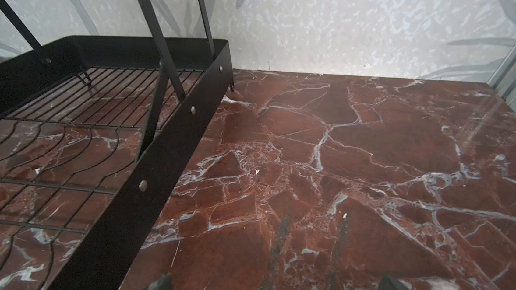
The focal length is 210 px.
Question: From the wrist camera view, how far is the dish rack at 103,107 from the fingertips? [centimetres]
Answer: 39.1 centimeters

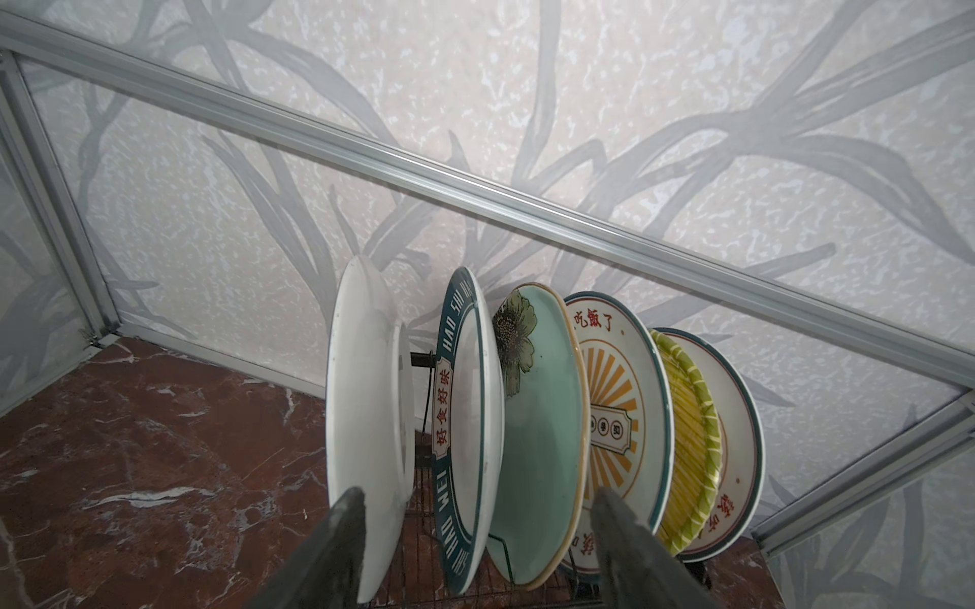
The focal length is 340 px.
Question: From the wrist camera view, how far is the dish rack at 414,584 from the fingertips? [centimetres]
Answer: 42.1 centimeters

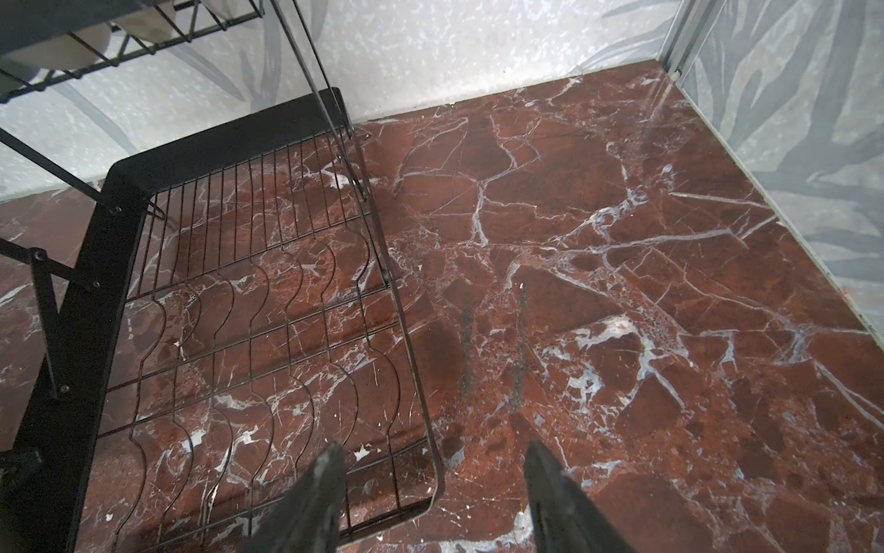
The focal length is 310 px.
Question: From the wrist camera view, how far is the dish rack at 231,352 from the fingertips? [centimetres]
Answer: 29.7 centimeters

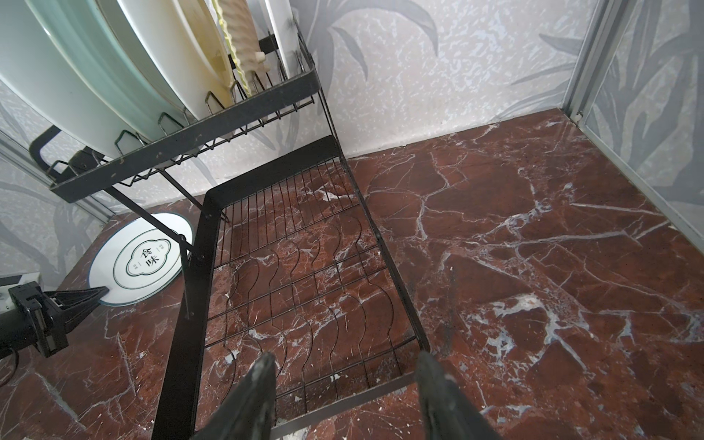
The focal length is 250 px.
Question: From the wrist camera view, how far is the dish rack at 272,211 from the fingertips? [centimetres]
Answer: 44.9 centimeters

